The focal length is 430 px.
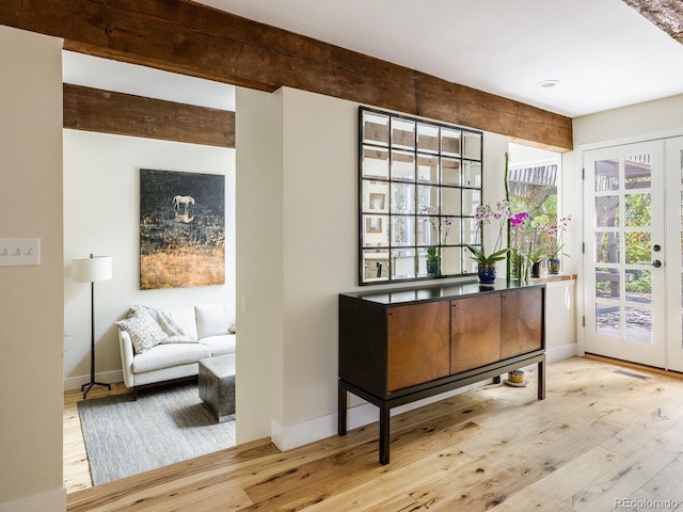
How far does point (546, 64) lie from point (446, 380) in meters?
2.28

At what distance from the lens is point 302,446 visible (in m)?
2.58

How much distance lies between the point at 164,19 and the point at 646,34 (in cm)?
274

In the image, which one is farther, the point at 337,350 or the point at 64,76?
the point at 64,76

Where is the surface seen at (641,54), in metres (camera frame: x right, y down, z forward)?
(2.00, -1.34, 2.90)

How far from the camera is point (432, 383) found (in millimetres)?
2588

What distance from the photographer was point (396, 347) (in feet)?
7.87

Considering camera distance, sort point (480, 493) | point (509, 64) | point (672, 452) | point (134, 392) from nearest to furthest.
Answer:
point (480, 493), point (672, 452), point (509, 64), point (134, 392)

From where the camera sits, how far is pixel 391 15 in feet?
7.66

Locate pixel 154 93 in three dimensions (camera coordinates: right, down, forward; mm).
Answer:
(-1696, -1474, 3939)

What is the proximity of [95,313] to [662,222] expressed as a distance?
17.9ft

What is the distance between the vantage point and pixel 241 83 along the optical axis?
244 centimetres

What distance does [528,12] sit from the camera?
91.3 inches

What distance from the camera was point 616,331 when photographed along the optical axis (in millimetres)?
4238

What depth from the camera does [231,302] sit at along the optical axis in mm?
5223

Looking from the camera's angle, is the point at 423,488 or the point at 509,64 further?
the point at 509,64

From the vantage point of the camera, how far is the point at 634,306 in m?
4.09

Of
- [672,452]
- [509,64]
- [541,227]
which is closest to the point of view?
[672,452]

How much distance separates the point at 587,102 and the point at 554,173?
1040 mm

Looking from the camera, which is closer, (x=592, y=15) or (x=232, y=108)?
(x=592, y=15)

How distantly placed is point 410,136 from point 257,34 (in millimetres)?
1230

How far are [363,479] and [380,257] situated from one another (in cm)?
134

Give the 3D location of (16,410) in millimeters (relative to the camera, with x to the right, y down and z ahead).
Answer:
(-1394, 661, 1865)
